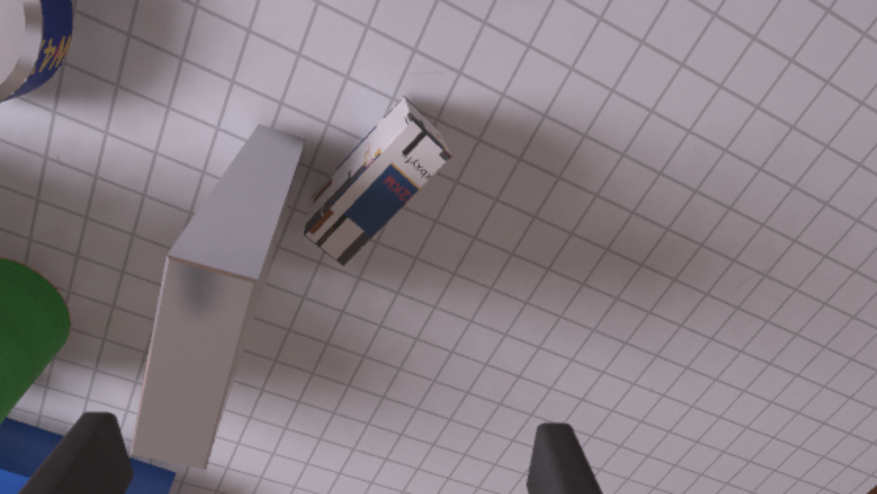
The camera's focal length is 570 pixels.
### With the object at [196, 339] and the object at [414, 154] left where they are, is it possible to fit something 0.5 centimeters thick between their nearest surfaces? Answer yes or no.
yes

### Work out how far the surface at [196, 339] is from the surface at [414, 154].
11.7 centimeters

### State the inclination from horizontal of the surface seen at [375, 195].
0 deg

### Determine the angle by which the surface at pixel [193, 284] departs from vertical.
90 deg

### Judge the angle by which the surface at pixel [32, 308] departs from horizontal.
90 deg

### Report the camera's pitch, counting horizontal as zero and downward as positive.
64 deg

